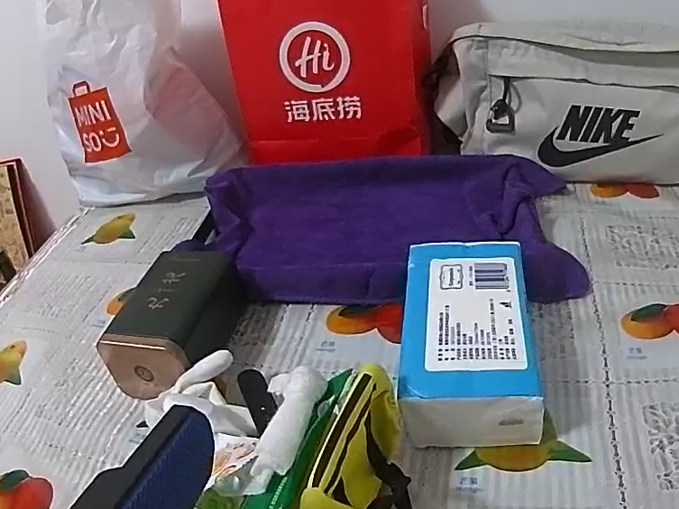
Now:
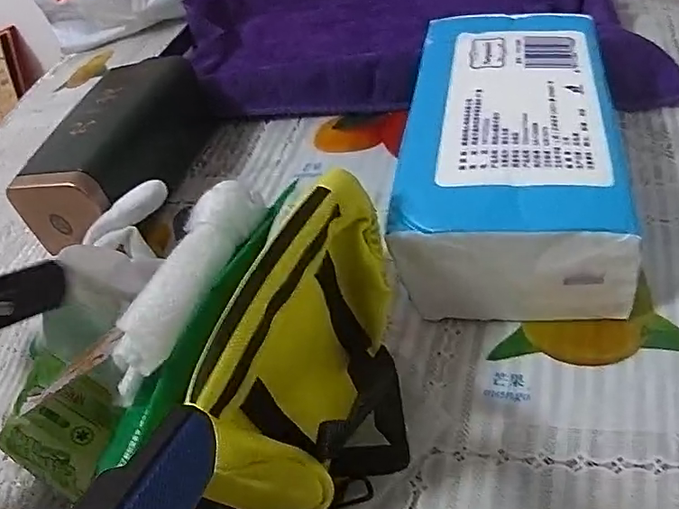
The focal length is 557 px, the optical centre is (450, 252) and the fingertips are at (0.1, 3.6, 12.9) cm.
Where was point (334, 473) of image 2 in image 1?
out of view
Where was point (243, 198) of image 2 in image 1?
[316, 377]
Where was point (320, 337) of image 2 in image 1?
[362, 456]
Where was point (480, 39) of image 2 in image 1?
[445, 265]
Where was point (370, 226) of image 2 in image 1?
[390, 395]
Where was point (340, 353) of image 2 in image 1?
[369, 466]
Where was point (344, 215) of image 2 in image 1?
[377, 389]
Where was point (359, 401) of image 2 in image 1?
[385, 491]
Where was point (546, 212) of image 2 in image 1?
[489, 386]
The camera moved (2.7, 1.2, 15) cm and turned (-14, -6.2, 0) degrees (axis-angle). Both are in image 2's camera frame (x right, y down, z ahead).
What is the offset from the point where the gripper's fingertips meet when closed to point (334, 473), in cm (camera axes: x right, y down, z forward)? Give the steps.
Same point in image 1: out of view, so can't triangulate
Estimated depth ≈ 16.7 cm
Right of the camera ≈ -3.7 cm
Down from the camera ≈ 7.1 cm
Offset = (right, down, depth) − fingertips = (-3.7, 7.1, 16.7) − (0.1, 3.6, 12.9) = (-3.8, 3.5, 3.8) cm
If I closed now, would that point be between the fingertips? no
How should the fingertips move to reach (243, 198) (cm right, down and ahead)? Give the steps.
Same point in image 1: (316, 377)
Lens distortion: small
Corrected for the turn = (316, 377) rotated by (14, 6.2, 0) degrees = (381, 238)
Disparity in x = 381 − 243 = 138 px
Pixels from centre = 381 − 450 = -69 px
Depth = (focal length × move right − pixels from centre × move ahead) ÷ disparity = (557 × 2.7 − (-69) × 15) ÷ 138 = (1503.9 − (-1035)) ÷ 138 = 2538.9 ÷ 138 = 18.4 cm
Right of the camera ≈ -7.2 cm
Down from the camera ≈ -1.8 cm
Offset = (right, down, depth) − fingertips = (-7.2, -1.8, 18.4) − (0.1, 3.6, 12.9) = (-7.3, -5.4, 5.5) cm
If I closed now, would that point be between the fingertips? no
